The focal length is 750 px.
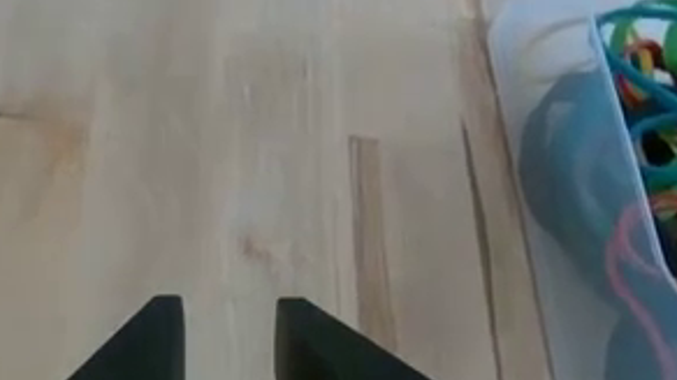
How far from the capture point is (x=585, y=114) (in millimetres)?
268

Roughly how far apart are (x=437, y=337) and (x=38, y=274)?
12.2cm

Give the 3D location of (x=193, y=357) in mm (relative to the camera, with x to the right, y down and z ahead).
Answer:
(-41, 48, 210)

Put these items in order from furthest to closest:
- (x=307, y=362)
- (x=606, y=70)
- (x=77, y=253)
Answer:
(x=606, y=70), (x=77, y=253), (x=307, y=362)

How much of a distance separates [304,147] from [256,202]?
0.029m

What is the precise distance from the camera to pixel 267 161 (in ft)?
0.822

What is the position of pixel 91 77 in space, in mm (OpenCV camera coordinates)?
(-82, -38, 241)

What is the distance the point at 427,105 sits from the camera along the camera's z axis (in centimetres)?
28.6

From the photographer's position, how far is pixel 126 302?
0.210 metres

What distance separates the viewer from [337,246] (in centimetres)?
24.4

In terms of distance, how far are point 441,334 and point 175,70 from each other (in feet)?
0.401

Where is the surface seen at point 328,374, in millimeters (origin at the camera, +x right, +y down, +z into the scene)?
(-1, 21, 86)

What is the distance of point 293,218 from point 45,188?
79 mm

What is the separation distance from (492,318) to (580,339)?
0.089ft

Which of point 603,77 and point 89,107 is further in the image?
point 603,77

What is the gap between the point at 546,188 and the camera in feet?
0.912

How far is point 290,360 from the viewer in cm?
9.8

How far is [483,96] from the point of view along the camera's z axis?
298mm

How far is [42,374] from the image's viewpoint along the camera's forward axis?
19.2 centimetres

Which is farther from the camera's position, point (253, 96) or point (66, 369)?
point (253, 96)

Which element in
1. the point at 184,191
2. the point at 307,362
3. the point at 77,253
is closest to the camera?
the point at 307,362

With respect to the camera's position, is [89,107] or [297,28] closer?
[89,107]
